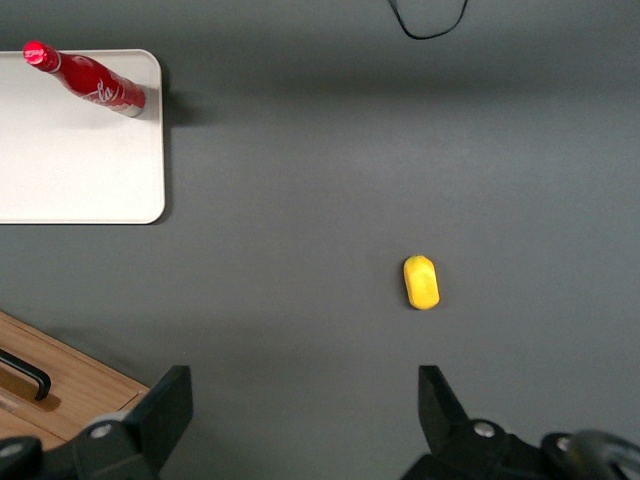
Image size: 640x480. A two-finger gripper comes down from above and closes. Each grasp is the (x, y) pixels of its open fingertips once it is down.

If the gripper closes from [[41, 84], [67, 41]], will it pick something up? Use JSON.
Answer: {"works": true}

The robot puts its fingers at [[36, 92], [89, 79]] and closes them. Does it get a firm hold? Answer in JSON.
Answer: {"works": false, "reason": "slips"}

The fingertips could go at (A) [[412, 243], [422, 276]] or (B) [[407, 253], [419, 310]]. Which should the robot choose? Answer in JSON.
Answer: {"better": "B", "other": "finger_hits_object"}

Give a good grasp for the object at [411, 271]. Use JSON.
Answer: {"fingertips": [[398, 284], [439, 277]]}

